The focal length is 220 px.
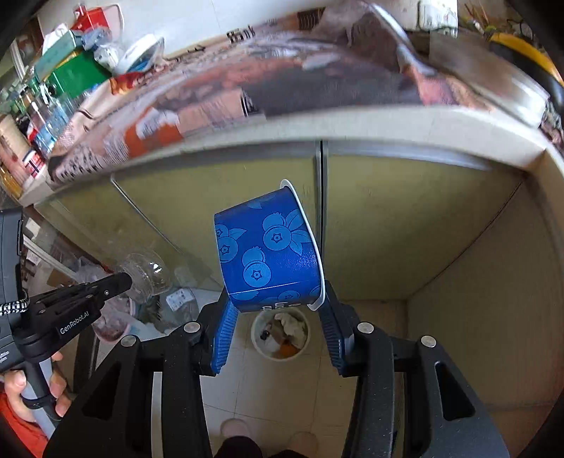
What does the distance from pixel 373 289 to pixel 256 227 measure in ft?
1.80

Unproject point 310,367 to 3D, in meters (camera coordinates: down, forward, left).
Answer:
(0.453, 0.621, -0.114)

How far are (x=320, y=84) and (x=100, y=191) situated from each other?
1.240 ft

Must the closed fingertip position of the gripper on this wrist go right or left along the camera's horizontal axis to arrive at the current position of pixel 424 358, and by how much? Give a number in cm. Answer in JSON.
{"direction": "right", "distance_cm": 4.8}

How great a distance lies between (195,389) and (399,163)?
0.23m

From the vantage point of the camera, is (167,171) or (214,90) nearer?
(214,90)

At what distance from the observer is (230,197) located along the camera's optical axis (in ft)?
0.91

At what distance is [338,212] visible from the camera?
273 millimetres

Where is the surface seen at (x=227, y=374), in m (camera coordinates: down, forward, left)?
(0.512, 0.645, 0.176)

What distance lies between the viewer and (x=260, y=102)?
139 mm

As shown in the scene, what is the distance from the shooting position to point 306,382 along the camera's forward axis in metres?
0.59

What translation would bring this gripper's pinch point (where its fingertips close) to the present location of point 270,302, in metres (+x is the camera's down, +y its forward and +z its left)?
(-0.006, -0.040, 0.004)

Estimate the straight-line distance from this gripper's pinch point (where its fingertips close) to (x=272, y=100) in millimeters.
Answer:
133

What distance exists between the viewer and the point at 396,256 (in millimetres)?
353

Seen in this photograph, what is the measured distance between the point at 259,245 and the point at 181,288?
84.1cm

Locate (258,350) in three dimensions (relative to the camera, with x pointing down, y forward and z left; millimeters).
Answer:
(342, 563, 50)

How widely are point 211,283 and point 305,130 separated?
0.64 meters

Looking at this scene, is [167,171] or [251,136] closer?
[251,136]

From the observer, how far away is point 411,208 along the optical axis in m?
0.24

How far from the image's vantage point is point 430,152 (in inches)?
6.19

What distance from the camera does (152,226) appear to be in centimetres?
37.9

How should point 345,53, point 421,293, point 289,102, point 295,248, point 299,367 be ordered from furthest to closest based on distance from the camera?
point 299,367 > point 421,293 > point 345,53 > point 289,102 > point 295,248

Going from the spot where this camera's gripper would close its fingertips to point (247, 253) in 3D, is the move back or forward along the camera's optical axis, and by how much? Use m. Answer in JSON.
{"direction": "back", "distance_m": 0.041}

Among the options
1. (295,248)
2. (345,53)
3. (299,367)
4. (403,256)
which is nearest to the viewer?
(295,248)

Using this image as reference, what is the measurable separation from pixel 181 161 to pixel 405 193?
26.2 centimetres

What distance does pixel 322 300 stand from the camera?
0.299 feet

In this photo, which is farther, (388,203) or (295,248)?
(388,203)
